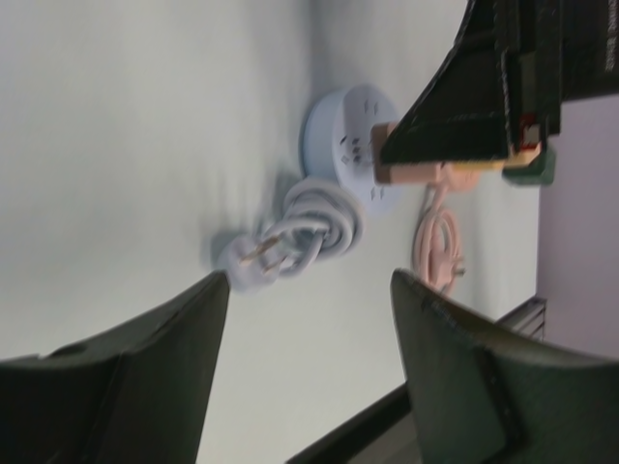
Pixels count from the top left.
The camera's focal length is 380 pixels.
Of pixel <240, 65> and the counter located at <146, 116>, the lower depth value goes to the counter located at <146, 116>.
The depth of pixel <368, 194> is 29.3 centimeters.
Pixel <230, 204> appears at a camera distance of 24.0 centimeters.
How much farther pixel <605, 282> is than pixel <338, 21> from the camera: 39.4 centimeters.
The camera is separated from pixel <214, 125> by 22.9 centimeters.
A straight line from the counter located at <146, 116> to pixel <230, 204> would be 6.9 centimeters long.
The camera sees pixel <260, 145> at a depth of 25.3 centimeters.
